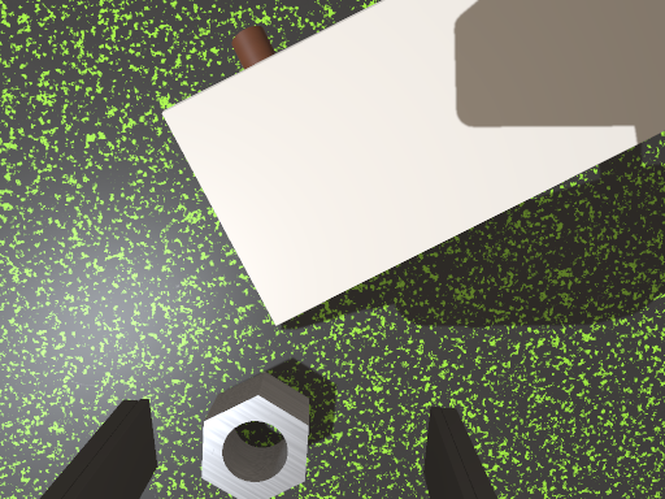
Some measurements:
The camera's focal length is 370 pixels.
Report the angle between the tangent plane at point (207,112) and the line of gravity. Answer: approx. 90 degrees
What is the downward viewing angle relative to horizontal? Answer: approx. 83 degrees
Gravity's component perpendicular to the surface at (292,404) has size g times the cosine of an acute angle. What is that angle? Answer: approx. 90 degrees
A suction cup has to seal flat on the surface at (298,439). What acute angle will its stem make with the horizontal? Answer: approx. 90 degrees
